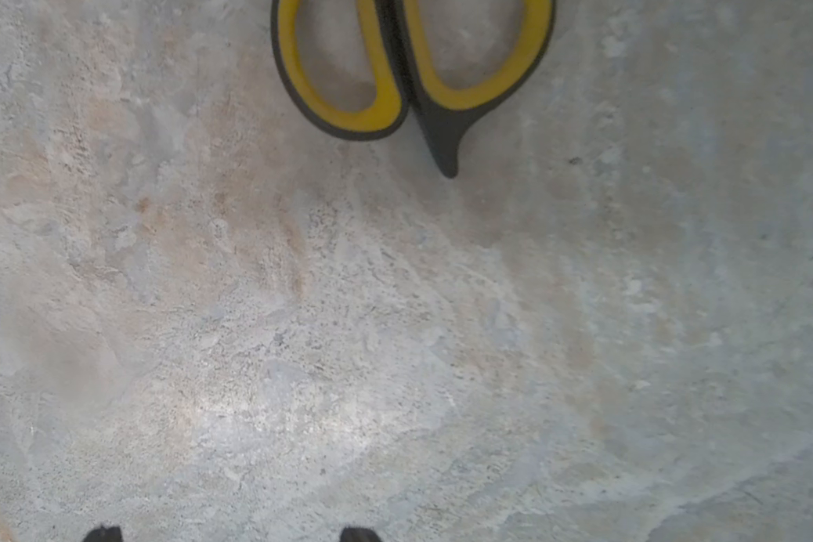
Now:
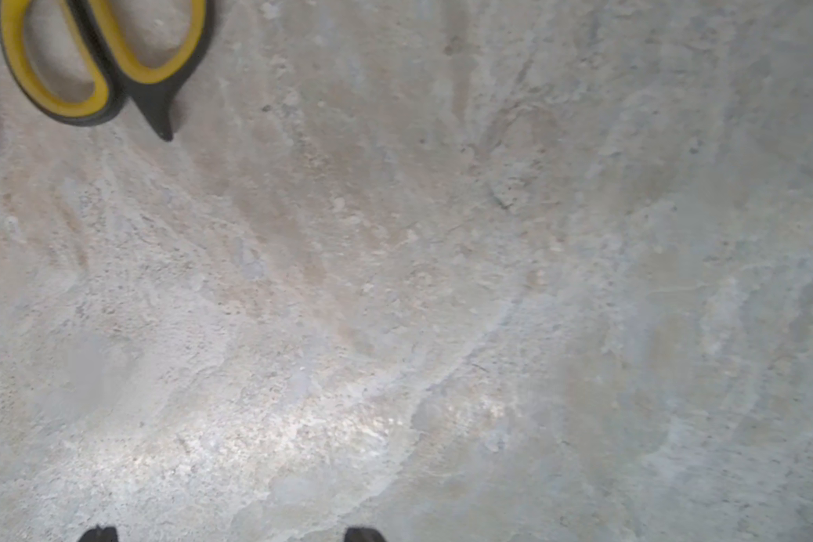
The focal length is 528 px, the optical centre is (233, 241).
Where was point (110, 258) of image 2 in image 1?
[331, 288]
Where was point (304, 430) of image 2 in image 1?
[516, 517]
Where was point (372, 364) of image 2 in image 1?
[620, 467]
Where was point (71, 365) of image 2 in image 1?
[256, 392]
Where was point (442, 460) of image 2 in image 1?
out of view
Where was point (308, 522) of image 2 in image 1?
out of view
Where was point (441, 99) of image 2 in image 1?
[804, 195]
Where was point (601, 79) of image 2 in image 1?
out of view
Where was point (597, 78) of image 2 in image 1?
out of view
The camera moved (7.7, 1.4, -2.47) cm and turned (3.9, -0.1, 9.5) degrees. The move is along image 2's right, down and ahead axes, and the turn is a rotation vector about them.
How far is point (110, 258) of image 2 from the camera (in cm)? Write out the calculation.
Same point in image 1: (331, 288)
Lens distortion: small
Without the rotation = (331, 288) rotated by (-3.9, 0.1, -9.5) degrees = (342, 307)
Parallax in x = 342 − 110 = 232 px
Pixels from centre = 342 − 233 = 109 px
Depth = (focal length × move right − pixels from centre × move ahead) ÷ parallax = (528 × 7.7 − 109 × (-2.47)) ÷ 232 = (4065.6 − (-269.23)) ÷ 232 = 4334.83 ÷ 232 = 18.7 cm
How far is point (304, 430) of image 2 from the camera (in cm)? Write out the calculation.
Same point in image 1: (516, 517)
Lens distortion: small, but non-square pixels can throw off triangulation
Depth ≈ 18.3 cm
